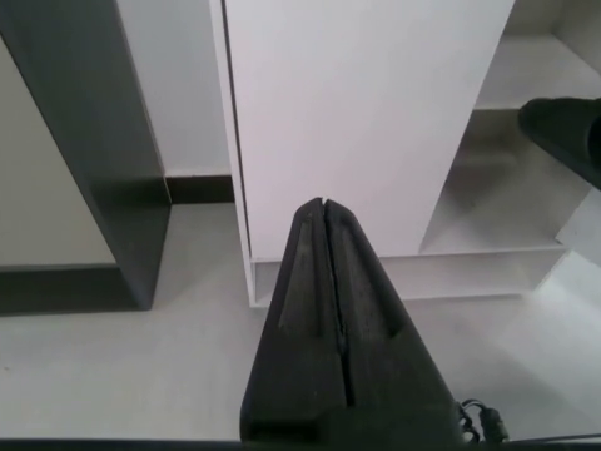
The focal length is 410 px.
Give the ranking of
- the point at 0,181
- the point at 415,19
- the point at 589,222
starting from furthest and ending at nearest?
the point at 589,222, the point at 0,181, the point at 415,19

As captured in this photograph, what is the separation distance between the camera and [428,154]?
0.40 m

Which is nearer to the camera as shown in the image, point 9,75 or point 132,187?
point 9,75

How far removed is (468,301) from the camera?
0.63 meters

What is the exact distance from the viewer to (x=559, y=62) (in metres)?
0.49

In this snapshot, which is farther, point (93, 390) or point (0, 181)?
point (93, 390)

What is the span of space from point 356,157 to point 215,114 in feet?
1.03

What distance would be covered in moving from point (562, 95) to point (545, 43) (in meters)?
0.12

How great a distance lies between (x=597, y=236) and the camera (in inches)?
19.50

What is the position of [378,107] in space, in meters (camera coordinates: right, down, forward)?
(0.068, -0.102, 0.357)

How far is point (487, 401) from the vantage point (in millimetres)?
533

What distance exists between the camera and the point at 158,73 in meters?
0.57

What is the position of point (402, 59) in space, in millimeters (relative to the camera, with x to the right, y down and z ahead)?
(80, -131, 326)

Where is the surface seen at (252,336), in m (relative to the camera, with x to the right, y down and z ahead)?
(-0.069, 0.158, 0.579)

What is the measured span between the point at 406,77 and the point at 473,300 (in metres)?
0.42

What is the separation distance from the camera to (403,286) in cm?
61.2

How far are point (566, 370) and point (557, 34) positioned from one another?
0.45 m

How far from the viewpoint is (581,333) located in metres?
0.60

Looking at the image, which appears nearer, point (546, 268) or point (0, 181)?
point (0, 181)

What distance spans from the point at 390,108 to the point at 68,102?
295 millimetres

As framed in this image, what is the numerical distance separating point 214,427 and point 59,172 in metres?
0.34

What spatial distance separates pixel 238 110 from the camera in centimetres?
35.1

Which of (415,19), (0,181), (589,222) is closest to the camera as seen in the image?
(415,19)
